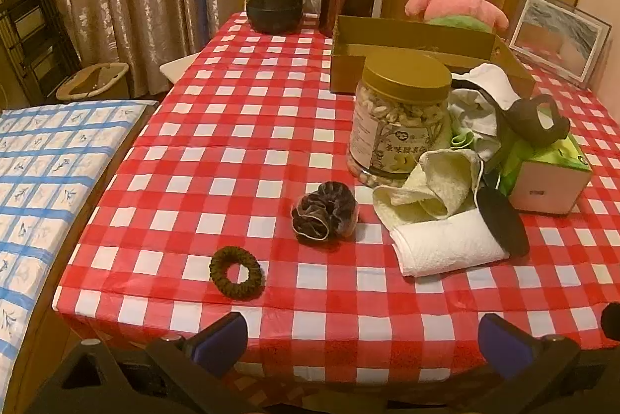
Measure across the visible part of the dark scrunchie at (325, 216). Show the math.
Physical size ≈ 5.8 cm
Edges: (320, 184), (327, 242)
Size in the image = sqrt((327 - 320)^2 + (242 - 184)^2) = 58 px
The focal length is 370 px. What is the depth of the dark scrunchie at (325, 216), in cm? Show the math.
Depth = focal length * physical size / size in the image = 370 * 5.8 / 58 = 37.0 cm
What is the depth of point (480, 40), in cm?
67.1
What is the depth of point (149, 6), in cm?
140.0
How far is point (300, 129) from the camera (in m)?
0.48
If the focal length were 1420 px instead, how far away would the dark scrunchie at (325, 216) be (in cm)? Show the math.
Depth = focal length * physical size / size in the image = 1420 * 5.8 / 58 = 142.0 cm
